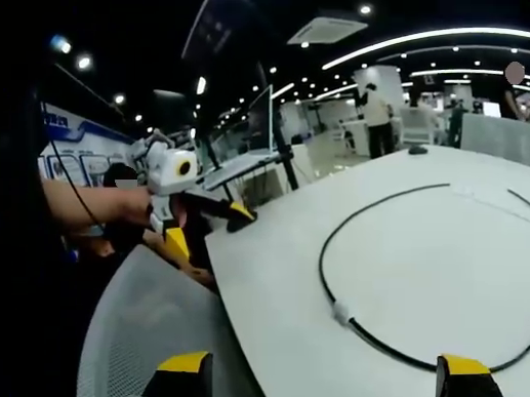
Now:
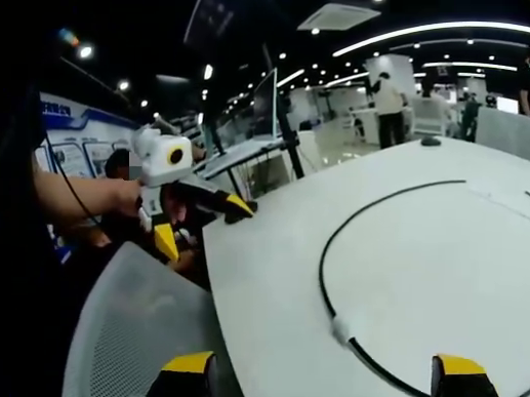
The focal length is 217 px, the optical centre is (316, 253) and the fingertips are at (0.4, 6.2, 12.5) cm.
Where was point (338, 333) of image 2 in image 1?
[339, 315]
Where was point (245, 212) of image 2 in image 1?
[248, 218]
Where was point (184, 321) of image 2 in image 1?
[196, 321]
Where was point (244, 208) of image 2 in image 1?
[246, 215]
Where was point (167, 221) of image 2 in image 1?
[177, 225]
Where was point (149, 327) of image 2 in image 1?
[163, 327]
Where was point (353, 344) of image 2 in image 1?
[353, 324]
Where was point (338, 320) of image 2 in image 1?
[339, 304]
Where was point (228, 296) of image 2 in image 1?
[236, 299]
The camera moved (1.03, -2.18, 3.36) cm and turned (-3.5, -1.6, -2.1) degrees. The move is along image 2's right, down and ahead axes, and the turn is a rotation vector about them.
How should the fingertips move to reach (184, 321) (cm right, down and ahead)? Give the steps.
In image 1: (196, 321)
Lens distortion: too large to triangulate
Depth ≈ 27.3 cm
Right of the camera ≈ -20.0 cm
Down from the camera ≈ 10.4 cm
From the fingertips = (right, down, depth) − fingertips = (-20.0, 10.4, 27.3) − (0.4, 6.2, 12.5) = (-20.4, 4.2, 14.8) cm
Is that point where the fingertips would close? no
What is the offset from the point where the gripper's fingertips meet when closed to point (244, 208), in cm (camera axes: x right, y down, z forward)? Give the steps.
In image 1: (246, 215)
Lens distortion: too large to triangulate
Depth ≈ 30.1 cm
Right of the camera ≈ -10.5 cm
Down from the camera ≈ -6.5 cm
From the fingertips = (right, down, depth) − fingertips = (-10.5, -6.5, 30.1) − (0.4, 6.2, 12.5) = (-10.9, -12.7, 17.6) cm
Is that point where the fingertips would close? no
